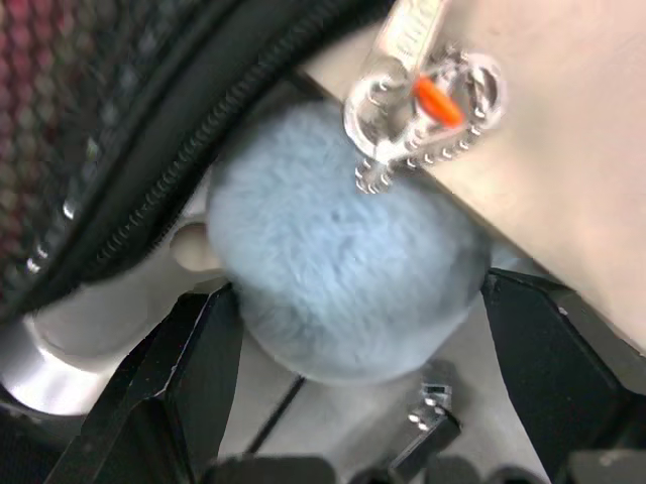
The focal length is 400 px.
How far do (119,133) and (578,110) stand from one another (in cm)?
8.9

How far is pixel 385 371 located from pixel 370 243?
0.106ft

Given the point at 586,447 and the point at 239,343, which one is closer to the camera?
the point at 586,447

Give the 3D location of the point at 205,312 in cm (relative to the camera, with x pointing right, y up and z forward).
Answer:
(-2.2, -1.4, 7.9)

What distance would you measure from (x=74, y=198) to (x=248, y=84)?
38mm

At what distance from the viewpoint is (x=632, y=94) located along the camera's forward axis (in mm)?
79

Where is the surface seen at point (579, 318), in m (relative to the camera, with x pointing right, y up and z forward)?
(0.048, -0.014, 0.072)

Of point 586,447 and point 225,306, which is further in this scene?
point 225,306

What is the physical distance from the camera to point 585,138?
0.08 meters

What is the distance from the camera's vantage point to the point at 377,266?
8.3 centimetres

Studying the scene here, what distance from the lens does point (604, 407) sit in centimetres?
6.3

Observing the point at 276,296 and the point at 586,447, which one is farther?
the point at 276,296

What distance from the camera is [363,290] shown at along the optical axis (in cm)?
8.4

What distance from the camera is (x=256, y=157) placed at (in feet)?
0.27

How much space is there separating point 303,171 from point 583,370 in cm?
6.2

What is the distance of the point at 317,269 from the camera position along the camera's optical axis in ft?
0.28

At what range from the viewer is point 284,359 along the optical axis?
0.09 m

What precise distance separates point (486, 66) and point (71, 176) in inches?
3.21

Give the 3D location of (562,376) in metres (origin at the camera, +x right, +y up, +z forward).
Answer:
(0.045, -0.025, 0.072)

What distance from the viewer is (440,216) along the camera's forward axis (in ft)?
0.27
